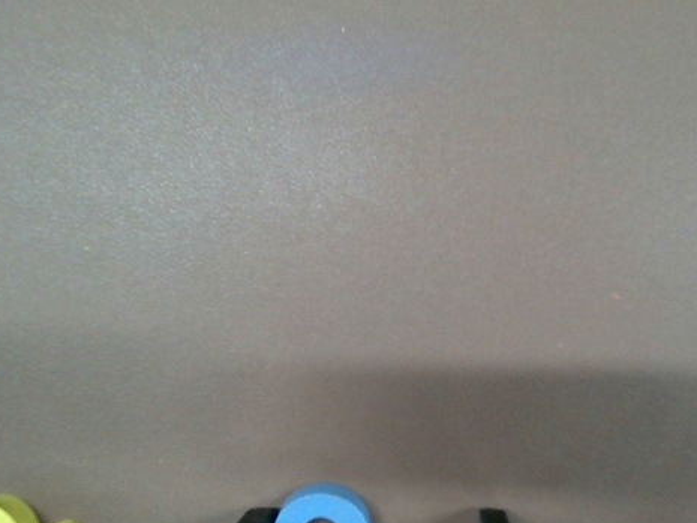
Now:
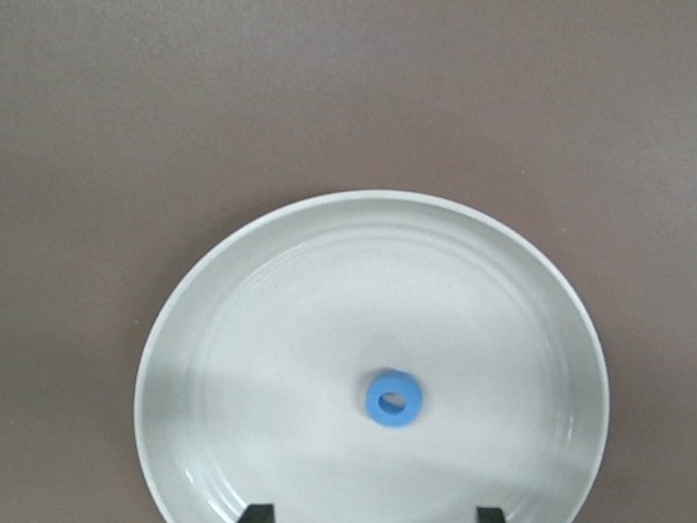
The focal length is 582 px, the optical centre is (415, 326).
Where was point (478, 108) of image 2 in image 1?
out of view
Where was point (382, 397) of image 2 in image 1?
out of view
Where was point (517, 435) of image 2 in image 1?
out of view
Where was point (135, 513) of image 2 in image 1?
out of view
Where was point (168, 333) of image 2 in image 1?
out of view
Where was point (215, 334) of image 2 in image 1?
out of view
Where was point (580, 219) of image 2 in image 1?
out of view
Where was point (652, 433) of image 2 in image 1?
out of view
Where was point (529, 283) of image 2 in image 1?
out of view
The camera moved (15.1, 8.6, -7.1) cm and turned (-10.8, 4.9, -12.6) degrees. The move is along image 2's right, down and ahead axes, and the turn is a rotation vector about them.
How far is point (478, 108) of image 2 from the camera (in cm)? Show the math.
Match in image 1: out of view, so can't triangulate
Depth by eye ≈ 23.8 cm
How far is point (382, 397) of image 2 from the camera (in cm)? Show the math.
Match in image 1: out of view, so can't triangulate
Depth by eye ≈ 26.1 cm
